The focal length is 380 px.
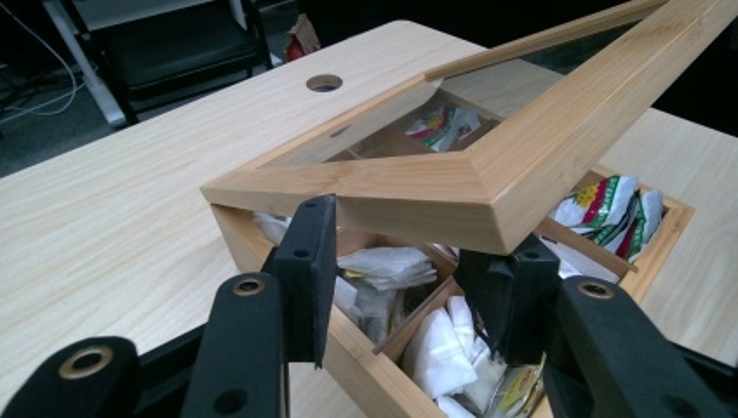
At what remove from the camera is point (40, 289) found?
294 millimetres

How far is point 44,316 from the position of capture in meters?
0.279

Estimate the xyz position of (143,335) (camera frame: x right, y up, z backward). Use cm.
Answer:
(-16.1, -9.0, -26.7)

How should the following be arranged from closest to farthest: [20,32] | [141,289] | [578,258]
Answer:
[578,258], [141,289], [20,32]

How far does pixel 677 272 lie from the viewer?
0.300m

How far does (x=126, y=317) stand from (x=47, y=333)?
0.053m

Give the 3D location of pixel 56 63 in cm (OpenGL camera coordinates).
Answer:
(-148.6, 69.2, -178.3)

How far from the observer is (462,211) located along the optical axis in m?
0.078

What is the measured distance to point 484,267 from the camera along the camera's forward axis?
0.088m

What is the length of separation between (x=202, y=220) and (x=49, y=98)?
196.7 centimetres

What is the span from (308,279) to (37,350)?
0.300 metres

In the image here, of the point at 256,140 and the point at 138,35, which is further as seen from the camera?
the point at 138,35

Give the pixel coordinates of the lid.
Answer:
(538, 148)

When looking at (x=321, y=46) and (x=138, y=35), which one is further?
(x=321, y=46)

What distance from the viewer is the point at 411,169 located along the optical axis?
0.101 m

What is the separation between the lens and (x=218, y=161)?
0.401 metres

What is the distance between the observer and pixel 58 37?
5.629 feet

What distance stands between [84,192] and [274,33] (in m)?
2.025
